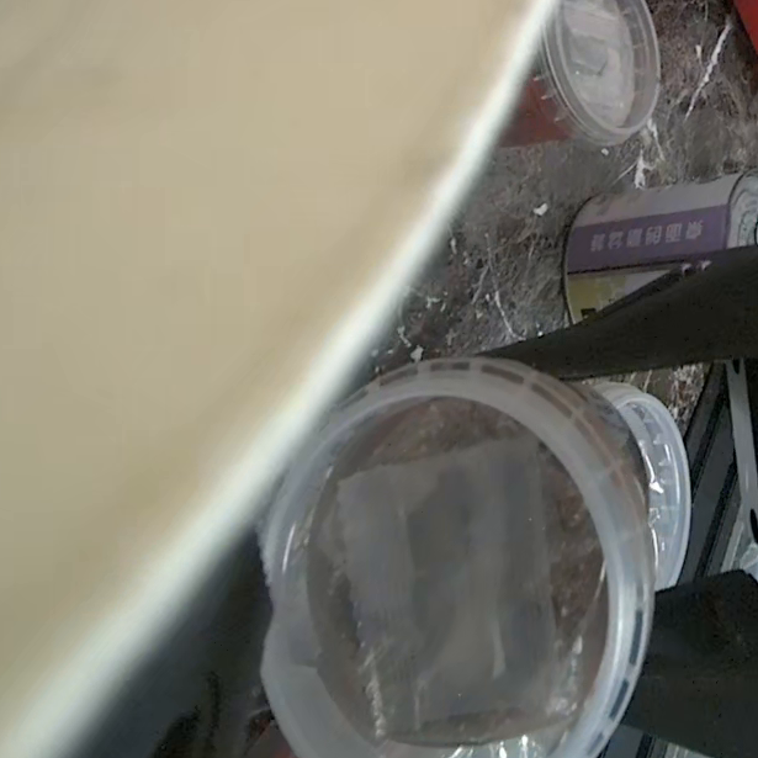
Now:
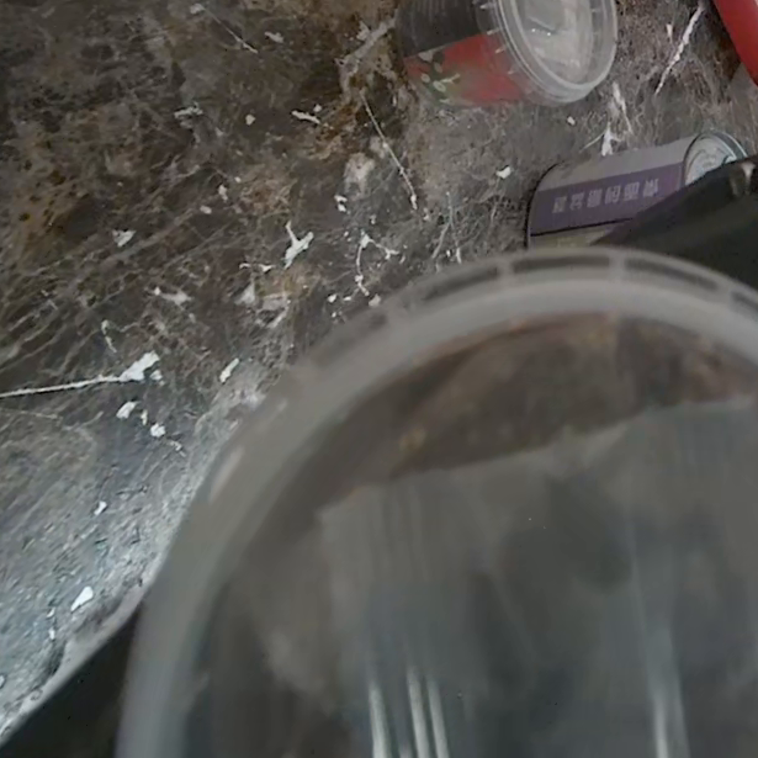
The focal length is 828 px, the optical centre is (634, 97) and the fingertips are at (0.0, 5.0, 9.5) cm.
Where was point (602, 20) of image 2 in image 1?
[643, 57]
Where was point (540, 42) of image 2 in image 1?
[586, 86]
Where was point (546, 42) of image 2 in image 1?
[592, 85]
